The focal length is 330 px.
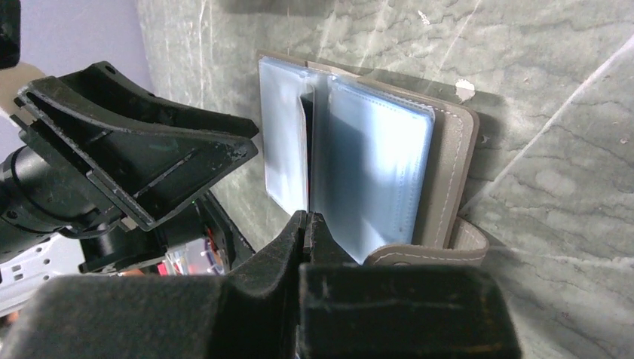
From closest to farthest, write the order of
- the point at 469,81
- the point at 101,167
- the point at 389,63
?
the point at 469,81
the point at 389,63
the point at 101,167

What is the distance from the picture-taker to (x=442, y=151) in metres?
0.113

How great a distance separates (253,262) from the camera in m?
0.090

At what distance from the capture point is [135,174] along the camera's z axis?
0.204 meters

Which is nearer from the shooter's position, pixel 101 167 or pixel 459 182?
pixel 459 182

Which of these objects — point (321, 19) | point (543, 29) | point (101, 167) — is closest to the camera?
point (543, 29)

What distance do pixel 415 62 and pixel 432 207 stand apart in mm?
55

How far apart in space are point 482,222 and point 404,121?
0.151 feet

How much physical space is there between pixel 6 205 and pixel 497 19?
28.1 centimetres

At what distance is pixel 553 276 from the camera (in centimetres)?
10.0

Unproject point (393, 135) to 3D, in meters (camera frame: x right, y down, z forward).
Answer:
(0.030, -0.017, 0.127)

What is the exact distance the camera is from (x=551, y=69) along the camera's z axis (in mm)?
87

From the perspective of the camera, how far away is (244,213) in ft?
1.149

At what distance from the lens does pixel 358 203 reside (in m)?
0.157

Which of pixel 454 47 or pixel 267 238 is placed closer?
pixel 454 47

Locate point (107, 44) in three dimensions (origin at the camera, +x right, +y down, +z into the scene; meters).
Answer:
(-0.362, -0.234, 0.565)

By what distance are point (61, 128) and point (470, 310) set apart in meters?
0.218

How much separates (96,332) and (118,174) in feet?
0.635

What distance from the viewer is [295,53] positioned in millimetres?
187

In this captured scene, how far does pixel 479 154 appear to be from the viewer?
0.110 meters

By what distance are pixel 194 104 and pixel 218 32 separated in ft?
0.475

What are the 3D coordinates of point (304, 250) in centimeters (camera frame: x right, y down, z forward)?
(-0.4, 2.2, 10.3)

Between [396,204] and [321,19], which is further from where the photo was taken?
[321,19]
